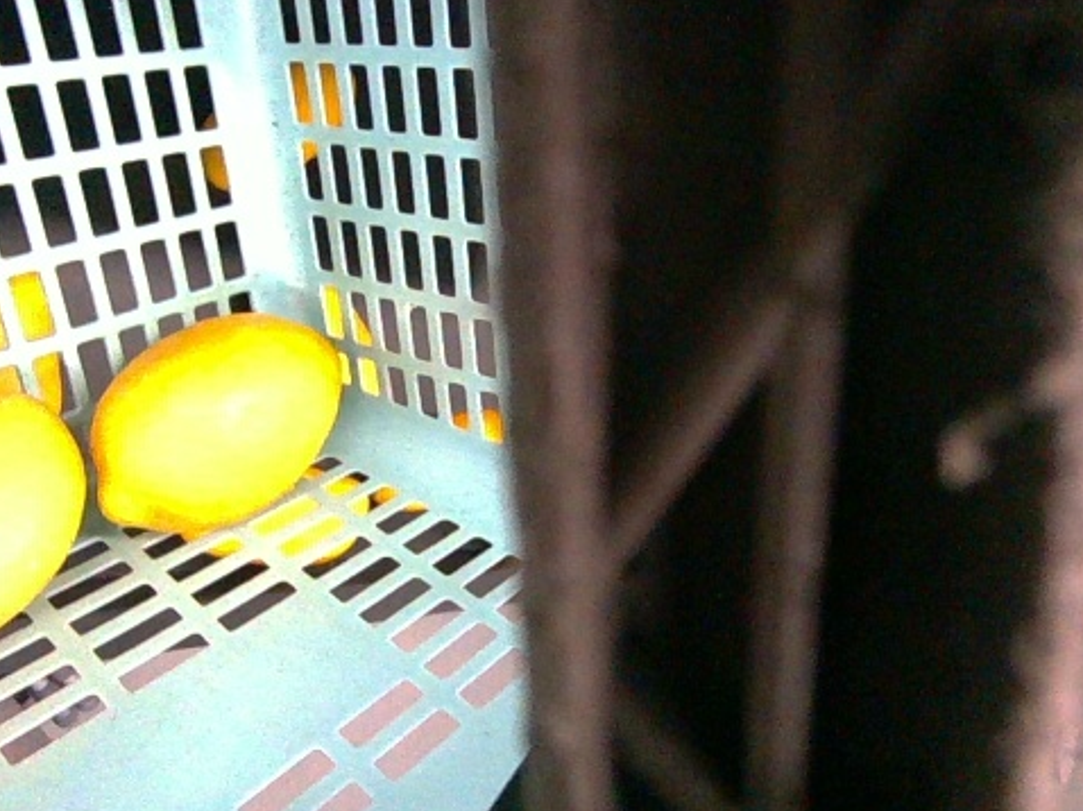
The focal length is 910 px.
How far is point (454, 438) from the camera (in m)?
0.315
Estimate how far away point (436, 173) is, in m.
0.287
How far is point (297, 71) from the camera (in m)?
0.303
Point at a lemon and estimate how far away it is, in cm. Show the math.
Location: (211, 424)
Edge pixels: (98, 465), (337, 381)
Span in the image = sqrt((337 - 98)^2 + (465 - 381)^2) = 253 px
True span ≈ 7.8 cm
Depth = focal length * true span / span in the image = 910 * 7.8 / 253 = 28.1 cm
